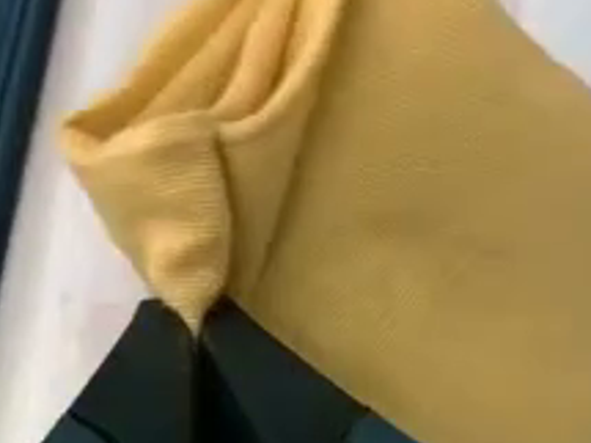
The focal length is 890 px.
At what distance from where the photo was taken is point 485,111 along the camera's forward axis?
120 mm

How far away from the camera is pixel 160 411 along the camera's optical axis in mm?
76

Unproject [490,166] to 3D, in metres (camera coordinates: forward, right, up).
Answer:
(0.122, 0.024, 0.007)

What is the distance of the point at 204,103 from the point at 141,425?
0.047 metres

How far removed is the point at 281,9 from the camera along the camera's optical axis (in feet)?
0.360

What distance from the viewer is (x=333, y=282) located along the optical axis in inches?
4.54

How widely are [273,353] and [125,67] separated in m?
0.364

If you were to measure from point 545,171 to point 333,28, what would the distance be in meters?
0.037

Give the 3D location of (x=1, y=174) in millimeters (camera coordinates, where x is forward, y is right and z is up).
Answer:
(435, -149, 23)

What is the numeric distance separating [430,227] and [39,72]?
379 mm

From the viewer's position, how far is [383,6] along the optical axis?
112 mm

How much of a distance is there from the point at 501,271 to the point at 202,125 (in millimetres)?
48

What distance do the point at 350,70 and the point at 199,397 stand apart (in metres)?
0.045

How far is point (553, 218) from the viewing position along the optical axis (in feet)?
0.423

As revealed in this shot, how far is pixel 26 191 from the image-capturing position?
43.9cm

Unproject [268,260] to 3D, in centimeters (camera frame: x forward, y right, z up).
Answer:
(11.2, -0.4, -0.5)

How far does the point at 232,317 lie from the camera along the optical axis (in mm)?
101

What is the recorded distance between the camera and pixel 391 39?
113 millimetres
